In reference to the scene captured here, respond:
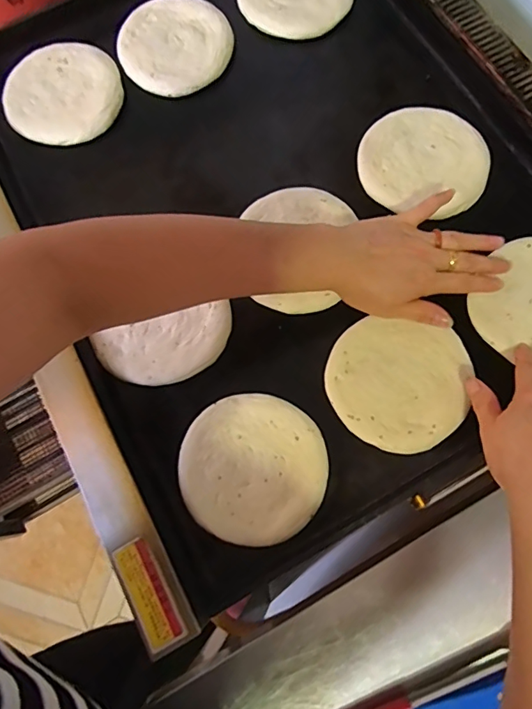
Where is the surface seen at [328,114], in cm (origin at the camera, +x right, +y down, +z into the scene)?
(7.2, -26.9, 53.2)

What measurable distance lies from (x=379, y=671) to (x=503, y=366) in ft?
1.07

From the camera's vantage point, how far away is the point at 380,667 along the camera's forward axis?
47.8 centimetres

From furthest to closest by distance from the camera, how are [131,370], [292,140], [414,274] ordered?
[292,140] → [131,370] → [414,274]

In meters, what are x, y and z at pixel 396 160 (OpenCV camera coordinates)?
(0.135, -0.200, 0.483)

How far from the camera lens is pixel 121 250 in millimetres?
313

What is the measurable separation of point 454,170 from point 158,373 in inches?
13.87

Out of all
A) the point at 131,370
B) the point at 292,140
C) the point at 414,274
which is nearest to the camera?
the point at 414,274

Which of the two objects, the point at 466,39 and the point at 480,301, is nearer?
the point at 480,301

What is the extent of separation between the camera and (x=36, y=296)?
0.29 meters

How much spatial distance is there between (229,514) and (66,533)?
3.385 ft

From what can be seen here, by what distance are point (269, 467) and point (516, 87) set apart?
450 millimetres

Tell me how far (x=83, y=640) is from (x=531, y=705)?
0.62m

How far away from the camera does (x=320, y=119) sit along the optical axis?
527 mm

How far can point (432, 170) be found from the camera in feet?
1.56

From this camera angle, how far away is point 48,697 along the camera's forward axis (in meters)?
0.26

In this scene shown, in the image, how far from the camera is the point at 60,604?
1.29 meters

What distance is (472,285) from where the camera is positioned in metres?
0.42

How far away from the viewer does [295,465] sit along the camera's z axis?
1.377ft

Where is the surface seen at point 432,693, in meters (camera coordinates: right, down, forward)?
(0.161, 0.325, 0.457)

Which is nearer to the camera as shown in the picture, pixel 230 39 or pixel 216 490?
pixel 216 490

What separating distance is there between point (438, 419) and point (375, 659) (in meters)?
0.26
